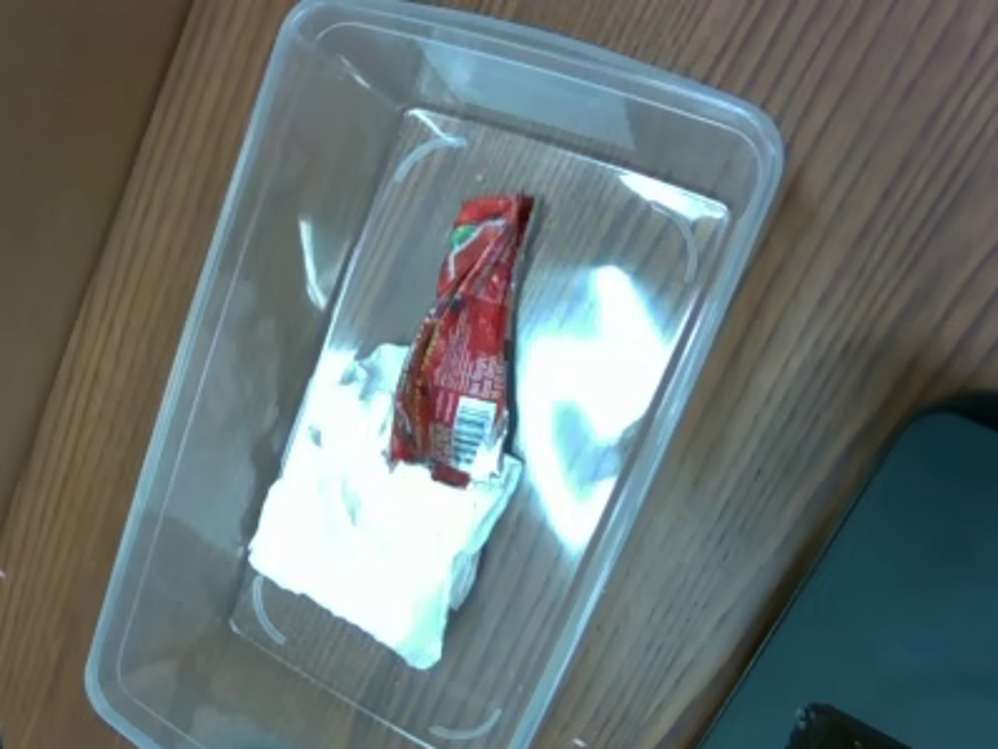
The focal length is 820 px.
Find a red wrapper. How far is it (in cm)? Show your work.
Location: (450, 424)
Endpoints: (444, 481), (475, 199)
Apparent span = √((475 − 444)² + (481 − 199)²) = 284 px
True span ≈ 12.8 cm
Distance = focal length × true span / apparent span = 820 × 12.8 / 284 = 37.0 cm
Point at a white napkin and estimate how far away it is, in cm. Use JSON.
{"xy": [372, 534], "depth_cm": 38.9}
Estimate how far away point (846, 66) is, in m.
0.319
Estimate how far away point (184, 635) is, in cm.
41.6
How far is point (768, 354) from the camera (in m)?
0.339
